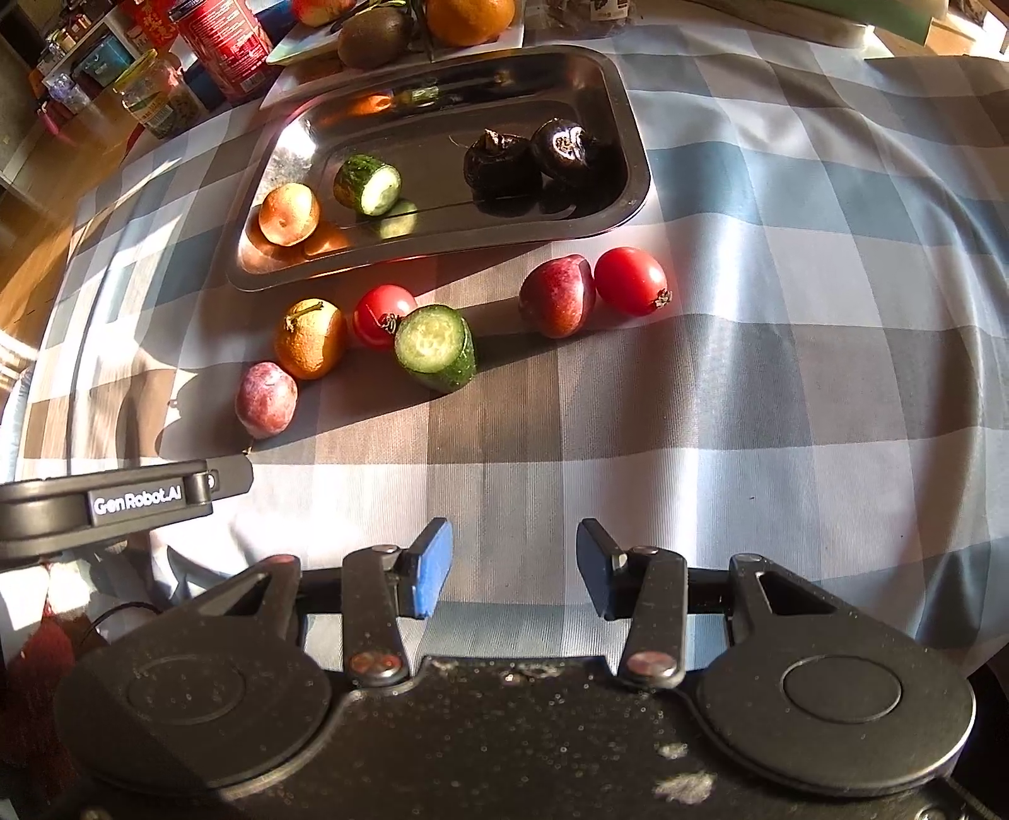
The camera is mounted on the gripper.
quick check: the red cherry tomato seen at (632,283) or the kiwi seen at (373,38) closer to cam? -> The red cherry tomato.
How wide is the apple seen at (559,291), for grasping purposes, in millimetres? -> 36 millimetres.
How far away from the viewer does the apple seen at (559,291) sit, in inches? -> 7.9 inches.
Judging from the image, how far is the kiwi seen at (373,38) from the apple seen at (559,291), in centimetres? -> 27.5 centimetres.
